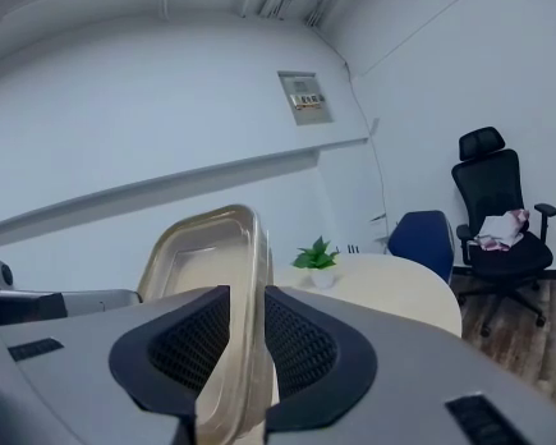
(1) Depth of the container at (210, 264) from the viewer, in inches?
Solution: 5.9 in
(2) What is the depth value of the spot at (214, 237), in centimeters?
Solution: 15.4 cm
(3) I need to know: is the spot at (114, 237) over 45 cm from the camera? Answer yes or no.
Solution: yes
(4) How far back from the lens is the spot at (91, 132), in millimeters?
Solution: 769 mm
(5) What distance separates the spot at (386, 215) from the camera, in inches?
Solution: 72.7 in
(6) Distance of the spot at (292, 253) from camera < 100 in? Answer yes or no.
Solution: yes
